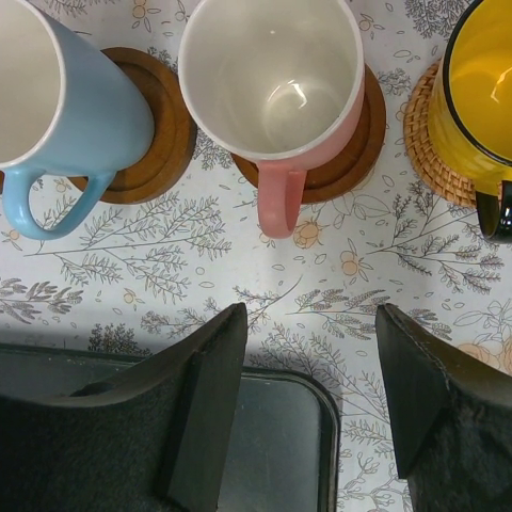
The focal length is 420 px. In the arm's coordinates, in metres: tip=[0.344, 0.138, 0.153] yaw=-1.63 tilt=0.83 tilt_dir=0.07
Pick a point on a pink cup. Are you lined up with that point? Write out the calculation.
Pink cup: at (272, 68)
Where the gripper would land if lowered vertically: (343, 275)
Offset right in the picture ≈ -0.040 m
Offset up in the picture ≈ 0.130 m
Picture right, in the arm's axes = (cos(yaw), sin(yaw)) = (cos(-1.63), sin(-1.63)) = (-0.059, -0.998)
Picture up, in the arm's axes = (-sin(yaw), cos(yaw)) = (0.998, -0.059)
Move = offset right · picture right + offset up · picture up = -0.040 · (-0.059, -0.998) + 0.130 · (0.998, -0.059) = (0.132, 0.032) m
Target = tip + move = (0.344, 0.138) + (0.132, 0.032) = (0.476, 0.170) m
Distance to move = √(0.132² + 0.032²) = 0.136 m
Lined up (within 0.02 m)? 0.136 ≥ 0.02, so no
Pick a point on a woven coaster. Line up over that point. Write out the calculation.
Woven coaster: at (445, 181)
Where the gripper would land if lowered vertically: (343, 275)
Offset right in the picture ≈ 0.067 m
Offset up in the picture ≈ 0.063 m
Picture right, in the arm's axes = (cos(yaw), sin(yaw)) = (cos(-1.63), sin(-1.63)) = (-0.059, -0.998)
Picture up, in the arm's axes = (-sin(yaw), cos(yaw)) = (0.998, -0.059)
Move = offset right · picture right + offset up · picture up = 0.067 · (-0.059, -0.998) + 0.063 · (0.998, -0.059) = (0.059, -0.071) m
Target = tip + move = (0.344, 0.138) + (0.059, -0.071) = (0.403, 0.067) m
Distance to move = √(0.059² + (-0.071)²) = 0.092 m
Lined up to begin with (within 0.02 m)? 0.092 ≥ 0.02, so no
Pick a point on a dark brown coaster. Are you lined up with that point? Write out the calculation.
Dark brown coaster: at (154, 175)
Where the gripper would land if lowered vertically: (343, 275)
Offset right in the picture ≈ -0.133 m
Offset up in the picture ≈ 0.071 m
Picture right, in the arm's axes = (cos(yaw), sin(yaw)) = (cos(-1.63), sin(-1.63)) = (-0.059, -0.998)
Picture up, in the arm's axes = (-sin(yaw), cos(yaw)) = (0.998, -0.059)
Move = offset right · picture right + offset up · picture up = -0.133 · (-0.059, -0.998) + 0.071 · (0.998, -0.059) = (0.079, 0.129) m
Target = tip + move = (0.344, 0.138) + (0.079, 0.129) = (0.423, 0.267) m
Distance to move = √(0.079² + 0.129²) = 0.151 m
Lined up (within 0.02 m)? 0.151 ≥ 0.02, so no
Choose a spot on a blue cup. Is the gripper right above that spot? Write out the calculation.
Blue cup: at (30, 88)
Where the gripper would land if lowered vertically: (343, 275)
Offset right in the picture ≈ -0.182 m
Offset up in the picture ≈ 0.117 m
Picture right, in the arm's axes = (cos(yaw), sin(yaw)) = (cos(-1.63), sin(-1.63)) = (-0.059, -0.998)
Picture up, in the arm's axes = (-sin(yaw), cos(yaw)) = (0.998, -0.059)
Move = offset right · picture right + offset up · picture up = -0.182 · (-0.059, -0.998) + 0.117 · (0.998, -0.059) = (0.128, 0.175) m
Target = tip + move = (0.344, 0.138) + (0.128, 0.175) = (0.472, 0.313) m
Distance to move = √(0.128² + 0.175²) = 0.217 m
Lined up (within 0.02 m)? 0.217 ≥ 0.02, so no
